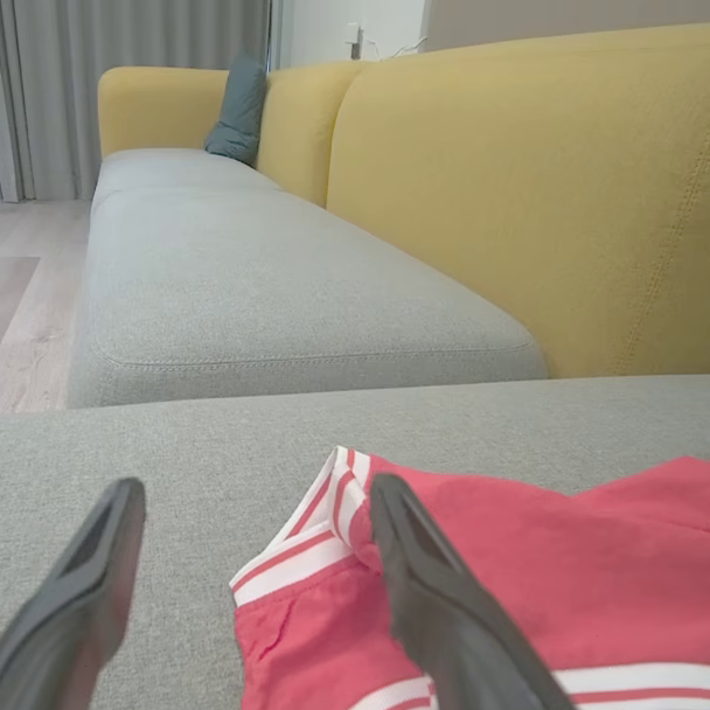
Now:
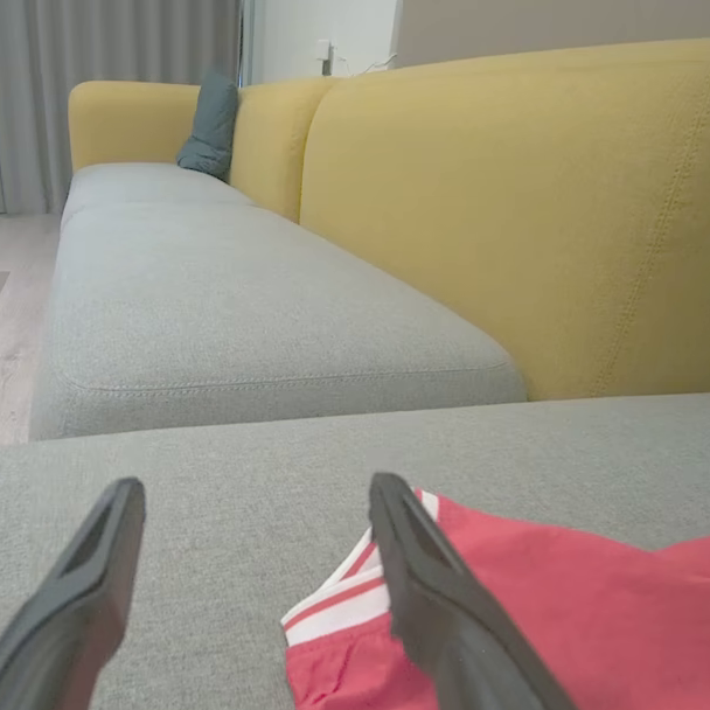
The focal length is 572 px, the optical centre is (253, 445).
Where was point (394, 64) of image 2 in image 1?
[423, 48]
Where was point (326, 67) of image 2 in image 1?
[355, 50]
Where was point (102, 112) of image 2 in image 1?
[130, 99]
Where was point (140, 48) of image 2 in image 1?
[169, 33]
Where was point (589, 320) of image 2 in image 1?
[611, 302]
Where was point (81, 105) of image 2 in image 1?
[109, 92]
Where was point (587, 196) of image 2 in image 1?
[613, 179]
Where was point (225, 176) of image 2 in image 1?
[253, 162]
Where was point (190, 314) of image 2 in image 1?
[221, 294]
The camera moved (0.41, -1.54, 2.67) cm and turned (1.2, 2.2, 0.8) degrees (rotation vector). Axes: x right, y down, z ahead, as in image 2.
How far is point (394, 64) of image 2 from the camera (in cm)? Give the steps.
Same point in image 1: (423, 48)
Lens distortion: too large to triangulate
Estimated depth ~ 163.6 cm
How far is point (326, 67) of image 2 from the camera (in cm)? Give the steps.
Same point in image 1: (355, 50)
Lens distortion: too large to triangulate
Estimated depth ~ 208.4 cm
